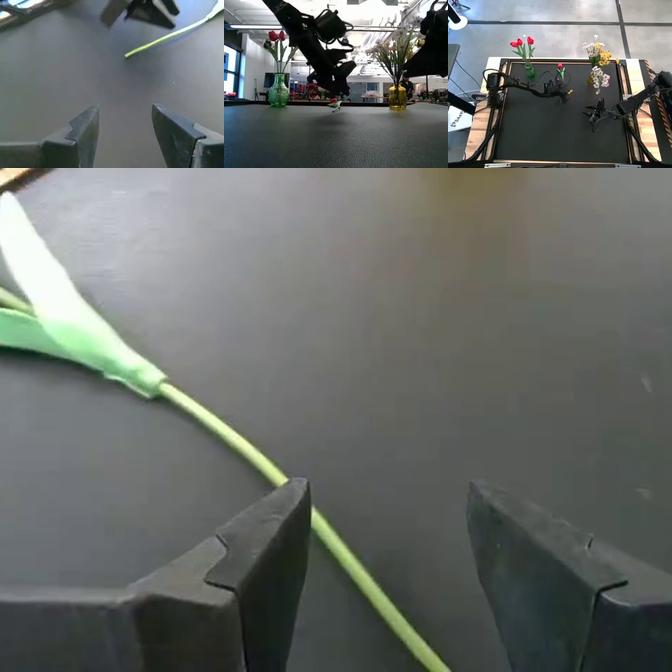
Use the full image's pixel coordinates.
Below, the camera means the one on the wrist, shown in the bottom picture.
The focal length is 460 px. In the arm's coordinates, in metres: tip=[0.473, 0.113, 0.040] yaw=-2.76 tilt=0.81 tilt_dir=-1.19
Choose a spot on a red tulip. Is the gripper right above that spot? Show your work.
Red tulip: pixel (112, 365)
Spot straight below the gripper: (385, 539)
Offset right in the picture ≈ -0.094 m
Offset up in the picture ≈ 0.057 m
Picture right, in the arm's axes = (cos(yaw), sin(yaw)) = (cos(-2.76), sin(-2.76)) = (-0.928, -0.372)
Picture up, in the arm's axes = (-sin(yaw), cos(yaw)) = (0.372, -0.928)
Move = offset right × picture right + offset up × picture up = -0.094 × (-0.928, -0.372) + 0.057 × (0.372, -0.928) = (0.108, -0.018) m
Target = tip + move = (0.473, 0.113) + (0.108, -0.018) = (0.581, 0.095) m
Distance to move = √(0.108² + (-0.018)²) = 0.109 m
Lined up (within 0.02 m)? 0.109 ≥ 0.02, so no
